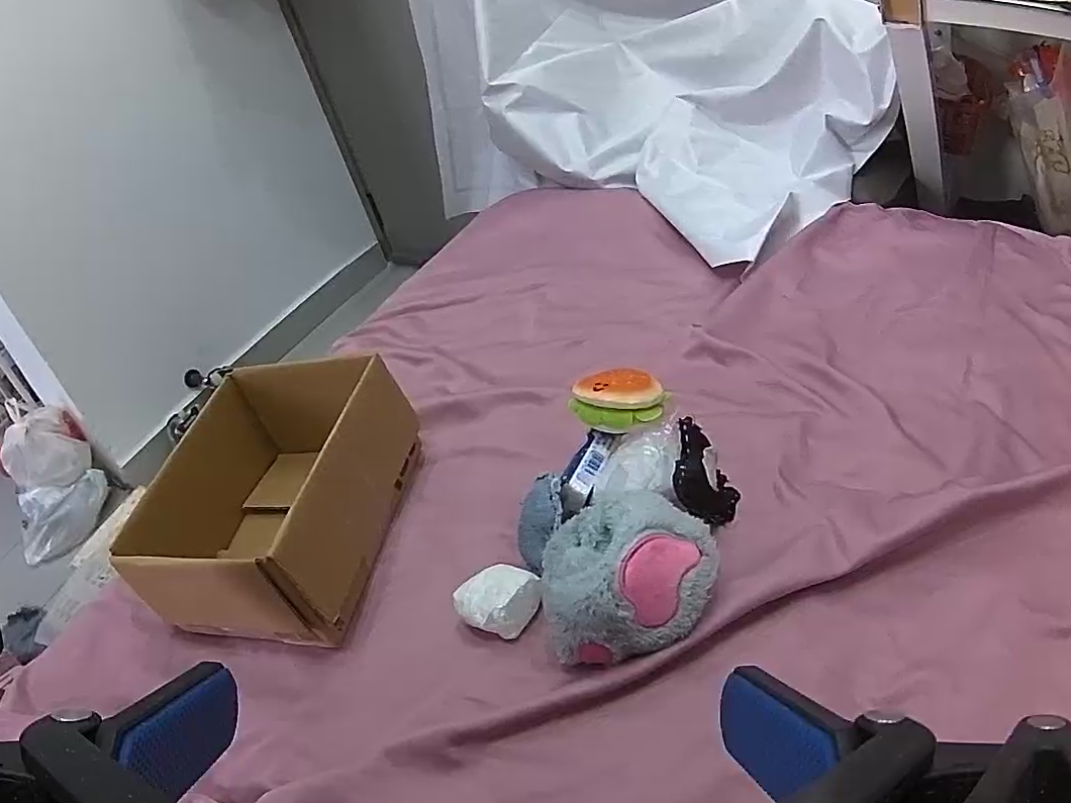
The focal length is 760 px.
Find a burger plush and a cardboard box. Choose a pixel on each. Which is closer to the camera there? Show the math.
Burger plush: pixel (615, 399), depth: about 44.6 cm
Cardboard box: pixel (290, 435), depth: about 63.9 cm
Comparison: 44.6 < 63.9
Closer: burger plush
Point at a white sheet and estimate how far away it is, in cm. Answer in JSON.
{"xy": [598, 42], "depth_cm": 88.5}
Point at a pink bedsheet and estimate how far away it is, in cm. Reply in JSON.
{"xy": [986, 439], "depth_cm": 41.6}
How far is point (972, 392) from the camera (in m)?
0.45
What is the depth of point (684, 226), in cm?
70.0
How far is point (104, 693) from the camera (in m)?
0.52
